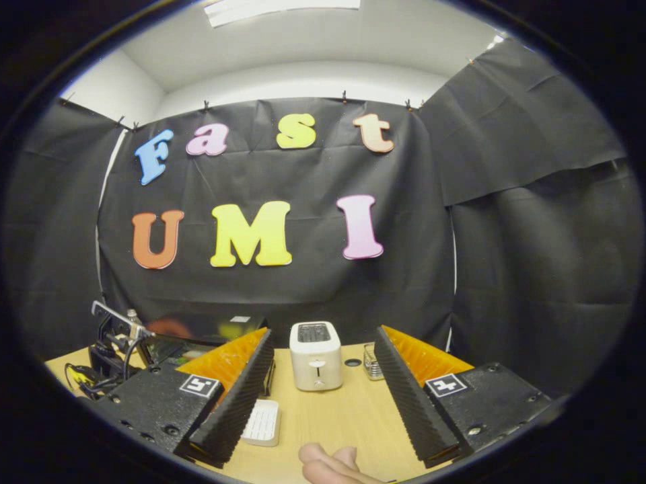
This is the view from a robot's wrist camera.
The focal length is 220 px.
Give the depth of the point at (370, 347) relative to the camera. I need it in cm. No need to be exact.
57
camera to the point at (153, 255) distance pls
I need it in cm. No need to be exact.
76
Give the depth of the point at (184, 119) relative to the camera. I need it in cm. No need to be exact.
84
From the point at (210, 216), how far is the white toaster at pixel (315, 356) in cm? No need to be exact.
78
If I'm looking through this camera, how far away is the white toaster at pixel (315, 356) in cm? No need to be exact.
43
